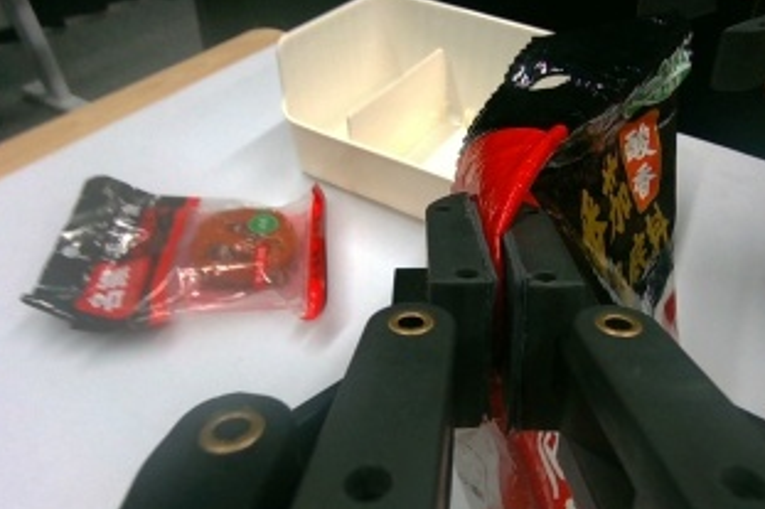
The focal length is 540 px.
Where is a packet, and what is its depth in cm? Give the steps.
Pixel: (158, 254)
Edges: (52, 250), (322, 263)
Span in pixels = √((322 - 52)² + (263 - 250)²) = 270 px
True span ≈ 15.0 cm
Distance = focal length × true span / span in pixels = 540 × 15.0 / 270 = 30.0 cm
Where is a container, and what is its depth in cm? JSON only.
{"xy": [384, 126], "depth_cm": 37.3}
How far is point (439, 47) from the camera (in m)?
0.41
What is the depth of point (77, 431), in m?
0.24
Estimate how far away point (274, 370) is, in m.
0.27
